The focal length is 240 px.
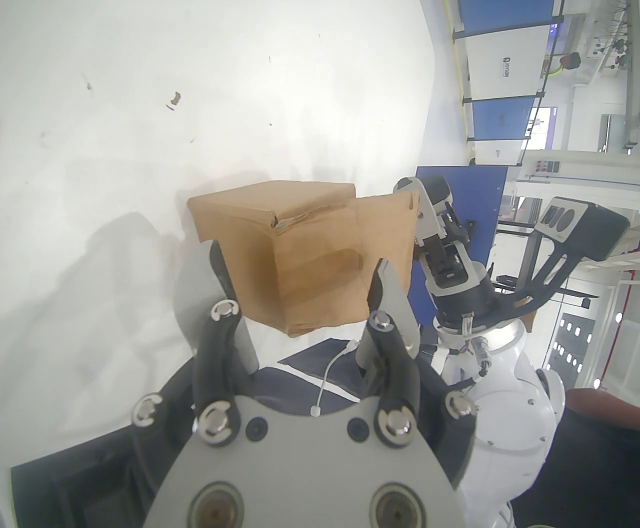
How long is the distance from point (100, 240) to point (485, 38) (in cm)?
440.1

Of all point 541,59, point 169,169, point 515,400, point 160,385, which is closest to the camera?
point 169,169

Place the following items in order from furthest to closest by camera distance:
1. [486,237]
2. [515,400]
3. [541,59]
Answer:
1. [541,59]
2. [486,237]
3. [515,400]

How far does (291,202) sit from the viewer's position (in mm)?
124

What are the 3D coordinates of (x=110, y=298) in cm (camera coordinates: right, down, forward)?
(-11.3, 1.9, 13.0)

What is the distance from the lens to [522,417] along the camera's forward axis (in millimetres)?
201

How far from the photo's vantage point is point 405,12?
35.0 cm

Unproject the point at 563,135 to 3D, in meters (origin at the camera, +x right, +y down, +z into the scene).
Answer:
(4.925, -2.497, 4.214)

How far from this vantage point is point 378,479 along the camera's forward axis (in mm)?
50

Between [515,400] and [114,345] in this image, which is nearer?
[114,345]

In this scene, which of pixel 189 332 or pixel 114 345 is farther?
pixel 114 345

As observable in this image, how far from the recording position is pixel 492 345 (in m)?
0.208

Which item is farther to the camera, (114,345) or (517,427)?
(517,427)

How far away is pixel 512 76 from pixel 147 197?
489.8 cm

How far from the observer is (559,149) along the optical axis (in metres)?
4.336

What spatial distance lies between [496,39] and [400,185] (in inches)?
167.55

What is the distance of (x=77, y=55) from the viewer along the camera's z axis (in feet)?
0.318

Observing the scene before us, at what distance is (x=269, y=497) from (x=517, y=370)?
0.266 m

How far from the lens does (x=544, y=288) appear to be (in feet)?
0.623

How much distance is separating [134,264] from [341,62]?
288 millimetres

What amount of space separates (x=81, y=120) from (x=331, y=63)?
238mm

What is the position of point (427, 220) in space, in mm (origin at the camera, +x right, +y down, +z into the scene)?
(88, -33, 180)

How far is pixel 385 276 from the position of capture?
115mm
